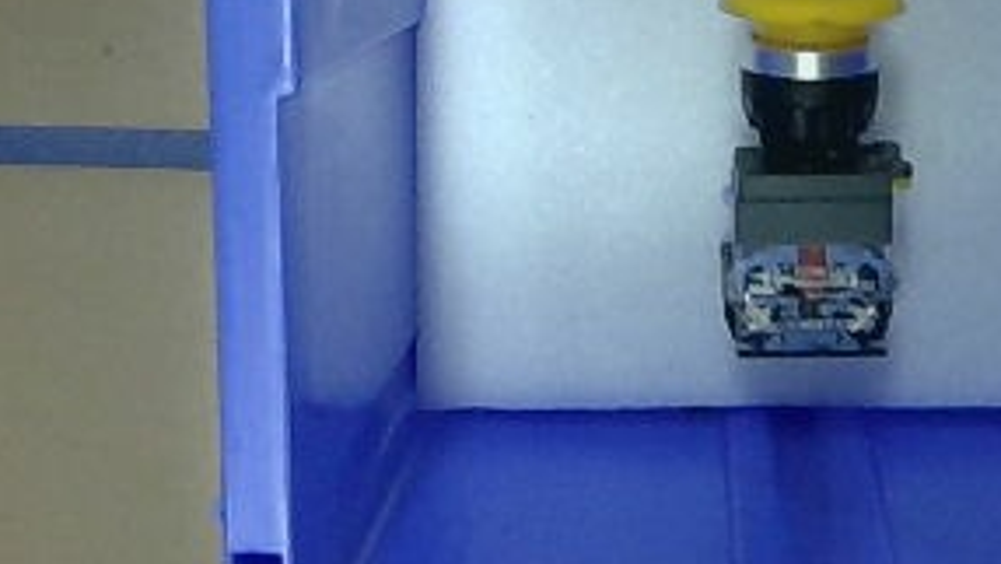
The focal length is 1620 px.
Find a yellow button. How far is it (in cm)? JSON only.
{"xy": [803, 12], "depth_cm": 32.5}
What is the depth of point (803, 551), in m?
0.317
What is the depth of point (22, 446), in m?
0.407
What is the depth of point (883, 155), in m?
0.349
